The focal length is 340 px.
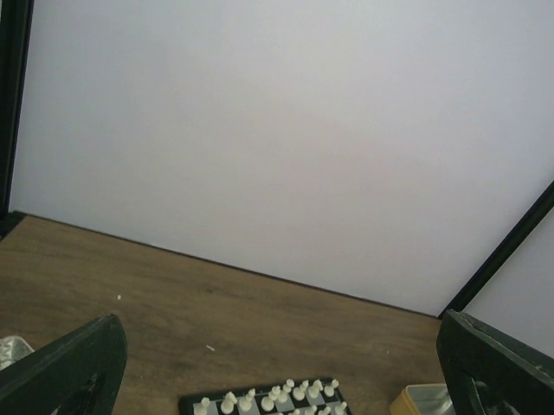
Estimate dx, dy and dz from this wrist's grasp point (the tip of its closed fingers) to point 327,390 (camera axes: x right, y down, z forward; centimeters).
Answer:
(8.0, 27.4, 48.3)

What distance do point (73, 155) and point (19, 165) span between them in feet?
0.339

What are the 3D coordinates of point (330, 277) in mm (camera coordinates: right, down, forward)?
(134, 182, 915)

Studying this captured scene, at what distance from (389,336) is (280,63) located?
0.678m

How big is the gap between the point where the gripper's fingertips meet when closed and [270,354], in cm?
57.7

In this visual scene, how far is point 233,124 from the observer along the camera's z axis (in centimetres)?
67.2

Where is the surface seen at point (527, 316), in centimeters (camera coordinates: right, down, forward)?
(63.6, 27.4, 86.3)

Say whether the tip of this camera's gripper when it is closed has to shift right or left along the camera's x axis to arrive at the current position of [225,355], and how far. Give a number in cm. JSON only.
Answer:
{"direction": "left", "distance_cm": 9.5}

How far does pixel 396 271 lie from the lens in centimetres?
94.4

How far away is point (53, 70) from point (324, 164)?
53.5cm

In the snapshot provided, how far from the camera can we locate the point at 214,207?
0.754 meters

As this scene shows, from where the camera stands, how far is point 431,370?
2.585ft

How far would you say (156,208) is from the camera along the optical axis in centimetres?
73.2

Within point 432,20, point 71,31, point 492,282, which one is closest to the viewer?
point 71,31

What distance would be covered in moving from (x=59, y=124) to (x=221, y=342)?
49.8 centimetres

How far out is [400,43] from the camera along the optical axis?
0.648m

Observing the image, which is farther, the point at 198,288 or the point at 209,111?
the point at 198,288

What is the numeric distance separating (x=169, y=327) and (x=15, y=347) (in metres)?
0.219

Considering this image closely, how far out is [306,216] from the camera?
80.5 centimetres

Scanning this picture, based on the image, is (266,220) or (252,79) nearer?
(252,79)

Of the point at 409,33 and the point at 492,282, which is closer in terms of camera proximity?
the point at 409,33

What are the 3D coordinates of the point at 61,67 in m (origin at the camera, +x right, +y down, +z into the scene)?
(-0.376, -0.247, 0.577)

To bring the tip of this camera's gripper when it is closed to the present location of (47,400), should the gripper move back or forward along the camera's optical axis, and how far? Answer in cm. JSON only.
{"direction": "back", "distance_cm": 3.0}

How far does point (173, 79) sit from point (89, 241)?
1.180 ft

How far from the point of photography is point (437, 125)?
74.7cm

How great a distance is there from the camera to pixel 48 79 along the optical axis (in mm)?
583

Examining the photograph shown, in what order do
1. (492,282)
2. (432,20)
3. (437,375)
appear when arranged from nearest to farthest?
(432,20) → (437,375) → (492,282)
